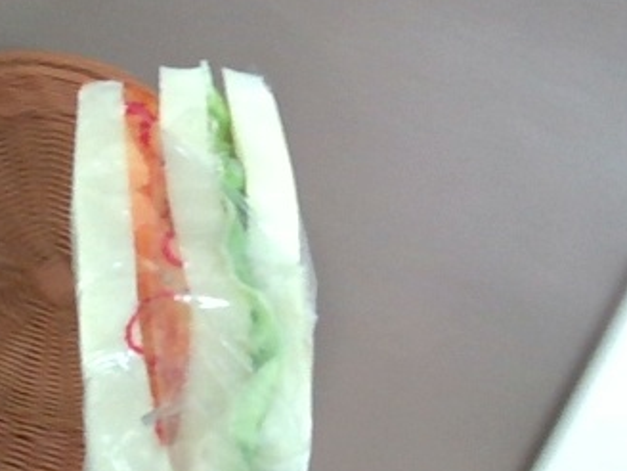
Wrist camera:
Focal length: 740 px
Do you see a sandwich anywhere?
Yep
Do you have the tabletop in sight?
Yep
